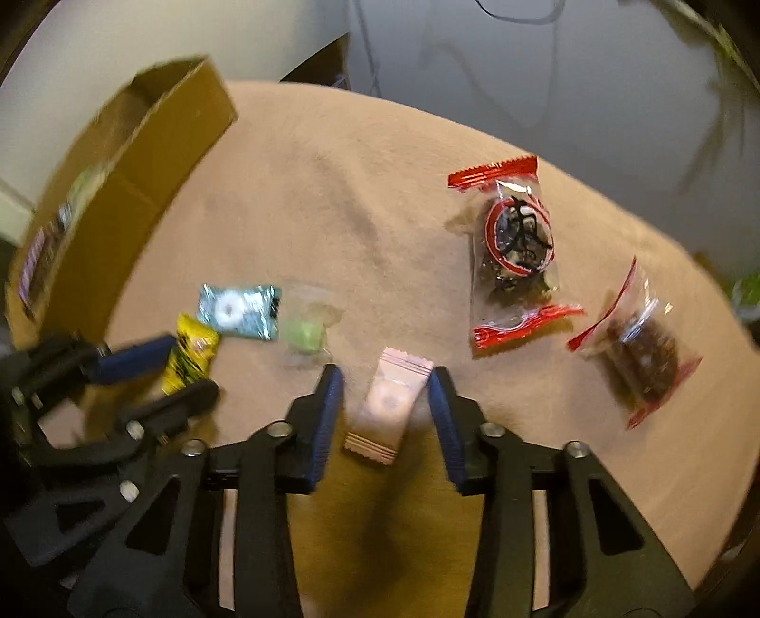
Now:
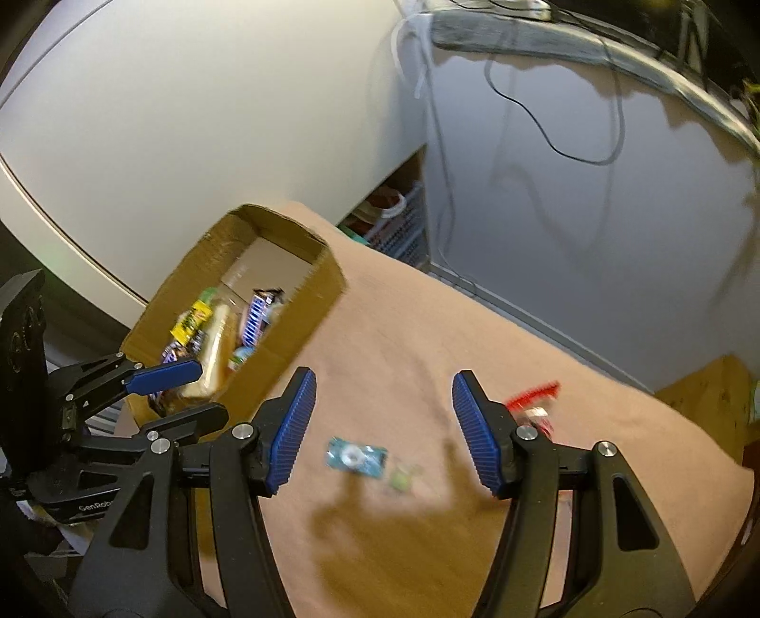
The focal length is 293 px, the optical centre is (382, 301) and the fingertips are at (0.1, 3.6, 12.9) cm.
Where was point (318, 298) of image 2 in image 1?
[195, 116]
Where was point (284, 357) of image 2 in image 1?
[160, 204]
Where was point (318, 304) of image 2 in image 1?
[198, 129]
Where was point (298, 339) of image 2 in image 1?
[175, 180]
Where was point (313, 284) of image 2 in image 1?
[187, 96]
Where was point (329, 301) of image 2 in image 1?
[215, 131]
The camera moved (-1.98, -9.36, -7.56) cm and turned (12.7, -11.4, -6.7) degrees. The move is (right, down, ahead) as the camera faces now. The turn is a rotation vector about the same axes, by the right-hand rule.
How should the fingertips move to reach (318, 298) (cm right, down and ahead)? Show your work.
Match in image 1: (195, 116)
Lens distortion: too large to triangulate
Depth by eye ≈ 25.3 cm
Right of the camera = (x − centre x) × depth ÷ focal length = (318 − 382) × 25.3 ÷ 293 = -5.5 cm
Down from the camera = (y − centre y) × depth ÷ focal length = (298 − 301) × 25.3 ÷ 293 = -0.3 cm
Offset = (right, down, depth) − fingertips = (-5.5, -0.3, 25.3) − (0.1, 3.6, 12.9) = (-5.6, -3.9, 12.4) cm
Would closing now pinch that exact spot? no
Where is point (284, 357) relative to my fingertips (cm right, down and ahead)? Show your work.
Match in image 1: (160, 204)
Lens distortion: too large to triangulate
Depth by eye ≈ 24.8 cm
Right of the camera ≈ -8.8 cm
Down from the camera ≈ 5.0 cm
Offset = (right, down, depth) − fingertips = (-8.8, 5.0, 24.8) − (0.1, 3.6, 12.9) = (-8.9, 1.4, 11.9) cm
Would closing now pinch that exact spot? no
